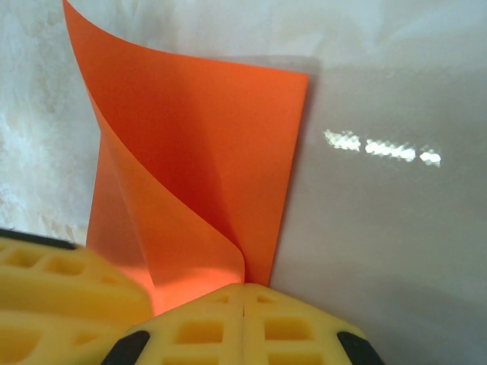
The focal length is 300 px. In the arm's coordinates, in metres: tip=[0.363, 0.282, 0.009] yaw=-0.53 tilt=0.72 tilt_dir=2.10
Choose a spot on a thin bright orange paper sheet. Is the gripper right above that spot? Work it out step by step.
Thin bright orange paper sheet: pixel (200, 131)
Spot straight below the gripper: (248, 297)
Offset right in the image ≈ -0.013 m
Offset up in the image ≈ 0.052 m
Image right, in the arm's axes = (cos(yaw), sin(yaw)) = (cos(-0.53), sin(-0.53)) = (0.863, -0.506)
Image up, in the arm's axes = (-sin(yaw), cos(yaw)) = (0.506, 0.863)
Move = offset right × image right + offset up × image up = -0.013 × (0.863, -0.506) + 0.052 × (0.506, 0.863) = (0.015, 0.051) m
Goal = tip + move = (0.363, 0.282) + (0.015, 0.051) = (0.378, 0.333) m
Distance to move = √(0.015² + 0.051²) = 0.053 m
Lined up (within 0.02 m)? 0.053 ≥ 0.02, so no
